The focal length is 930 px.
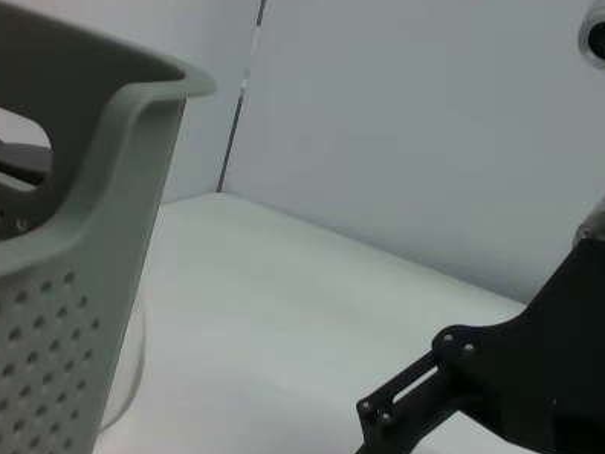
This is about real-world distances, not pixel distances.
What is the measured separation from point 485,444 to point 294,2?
1.499 ft

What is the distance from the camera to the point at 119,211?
25.9 cm

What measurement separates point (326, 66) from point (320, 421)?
413 mm

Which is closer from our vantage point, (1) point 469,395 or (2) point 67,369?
(2) point 67,369

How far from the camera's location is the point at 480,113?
2.615ft

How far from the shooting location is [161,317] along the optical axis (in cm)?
57.8

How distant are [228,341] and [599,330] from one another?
282 millimetres

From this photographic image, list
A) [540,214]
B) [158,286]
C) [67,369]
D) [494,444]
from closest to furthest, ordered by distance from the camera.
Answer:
[67,369] → [494,444] → [158,286] → [540,214]

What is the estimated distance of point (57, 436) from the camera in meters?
0.278

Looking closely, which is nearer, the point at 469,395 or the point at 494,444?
the point at 469,395

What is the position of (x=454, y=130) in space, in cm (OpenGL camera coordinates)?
(13.2, 8.4, -80.7)

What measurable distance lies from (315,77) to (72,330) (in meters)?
0.601

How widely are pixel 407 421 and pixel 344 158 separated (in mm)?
511

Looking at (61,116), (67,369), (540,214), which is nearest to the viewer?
(67,369)

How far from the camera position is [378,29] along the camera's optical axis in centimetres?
81.0

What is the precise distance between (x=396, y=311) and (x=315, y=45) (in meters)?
0.268

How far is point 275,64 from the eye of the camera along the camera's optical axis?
2.773 feet

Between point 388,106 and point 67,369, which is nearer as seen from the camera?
point 67,369

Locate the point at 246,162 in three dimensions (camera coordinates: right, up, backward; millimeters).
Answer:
(-52, 60, -873)

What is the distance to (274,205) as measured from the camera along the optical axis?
874mm

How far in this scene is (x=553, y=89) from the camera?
774mm

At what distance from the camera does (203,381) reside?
51.3 centimetres

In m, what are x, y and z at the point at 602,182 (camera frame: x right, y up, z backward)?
(0.253, 0.037, -0.778)
